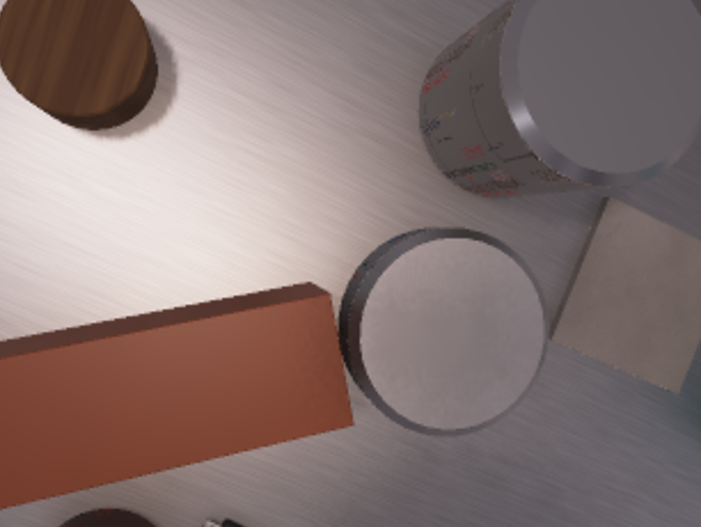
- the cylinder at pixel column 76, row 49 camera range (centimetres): 28
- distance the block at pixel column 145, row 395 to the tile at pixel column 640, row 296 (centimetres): 22
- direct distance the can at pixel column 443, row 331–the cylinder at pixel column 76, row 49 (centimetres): 17
